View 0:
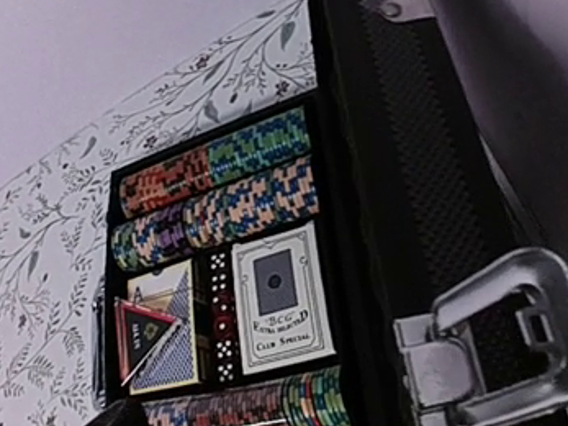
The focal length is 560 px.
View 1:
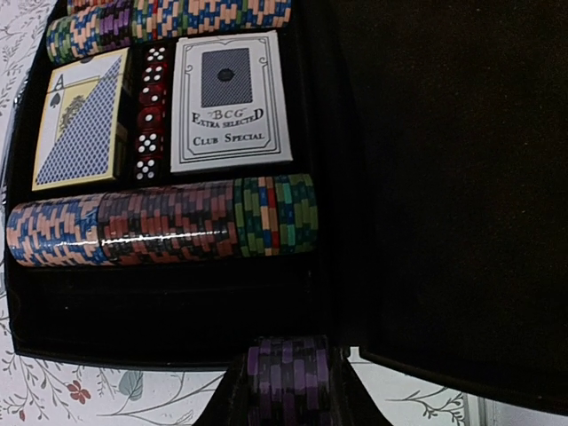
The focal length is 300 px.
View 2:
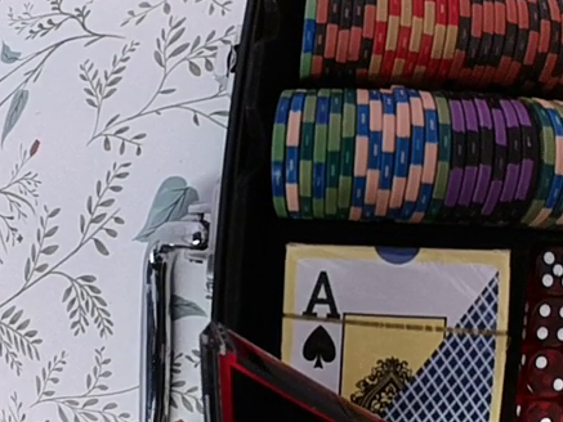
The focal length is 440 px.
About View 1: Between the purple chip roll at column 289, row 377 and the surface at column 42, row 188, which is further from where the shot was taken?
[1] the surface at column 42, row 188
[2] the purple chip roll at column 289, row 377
1
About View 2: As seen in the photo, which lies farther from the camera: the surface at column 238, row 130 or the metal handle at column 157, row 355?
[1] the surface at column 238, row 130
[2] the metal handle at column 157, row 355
2
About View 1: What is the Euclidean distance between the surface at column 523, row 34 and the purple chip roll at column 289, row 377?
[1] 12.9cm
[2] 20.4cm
1
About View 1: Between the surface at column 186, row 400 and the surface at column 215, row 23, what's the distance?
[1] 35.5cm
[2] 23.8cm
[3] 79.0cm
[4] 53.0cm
2
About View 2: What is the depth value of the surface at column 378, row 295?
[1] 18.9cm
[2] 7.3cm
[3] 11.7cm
3
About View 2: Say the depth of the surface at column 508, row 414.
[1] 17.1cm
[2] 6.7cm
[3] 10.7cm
3
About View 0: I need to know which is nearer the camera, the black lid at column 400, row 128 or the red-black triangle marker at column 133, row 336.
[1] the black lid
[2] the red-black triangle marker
1
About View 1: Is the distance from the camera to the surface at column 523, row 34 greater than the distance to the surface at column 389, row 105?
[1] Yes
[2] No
2
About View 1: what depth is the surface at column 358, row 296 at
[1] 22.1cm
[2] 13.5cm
2
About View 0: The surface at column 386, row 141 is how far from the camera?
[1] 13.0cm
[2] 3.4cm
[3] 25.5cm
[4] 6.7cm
1
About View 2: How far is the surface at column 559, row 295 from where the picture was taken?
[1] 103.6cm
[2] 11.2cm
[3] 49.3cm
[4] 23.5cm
2
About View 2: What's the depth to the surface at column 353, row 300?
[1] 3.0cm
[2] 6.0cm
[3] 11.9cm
3
